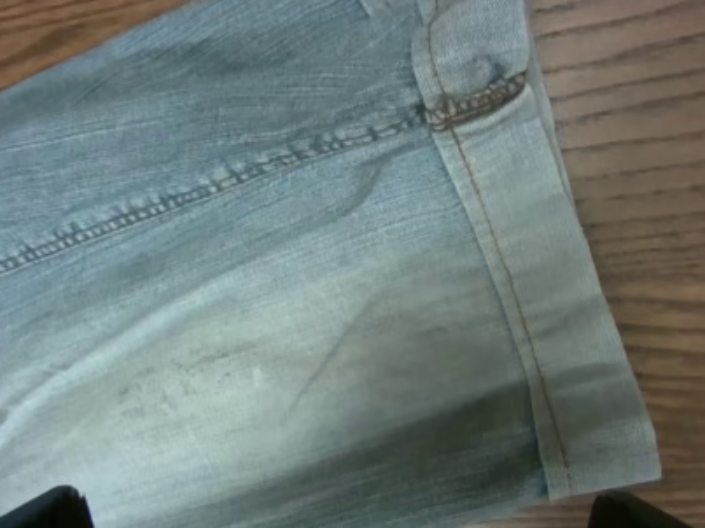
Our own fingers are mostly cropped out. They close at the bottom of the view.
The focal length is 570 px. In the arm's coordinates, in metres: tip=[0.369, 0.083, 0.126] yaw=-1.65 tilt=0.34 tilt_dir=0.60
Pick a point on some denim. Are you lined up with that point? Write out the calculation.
Denim: pixel (200, 289)
Spot straight below the gripper: (412, 346)
Error right in the picture ≈ -0.090 m
Error up in the picture ≈ 0.020 m
Picture right, in the arm's axes = (cos(yaw), sin(yaw)) = (cos(-1.65), sin(-1.65)) = (-0.079, -0.997)
Picture up, in the arm's axes = (-sin(yaw), cos(yaw)) = (0.997, -0.079)
Move = error right * picture right + error up * picture up = -0.090 * (-0.079, -0.997) + 0.020 * (0.997, -0.079) = (0.027, 0.088) m
Target = tip + move = (0.369, 0.083) + (0.027, 0.088) = (0.396, 0.171) m
Length of the move = sqrt(0.027^2 + 0.088^2) = 0.092 m
Lined up (within 0.02 m)? 0.092 >= 0.02, so no
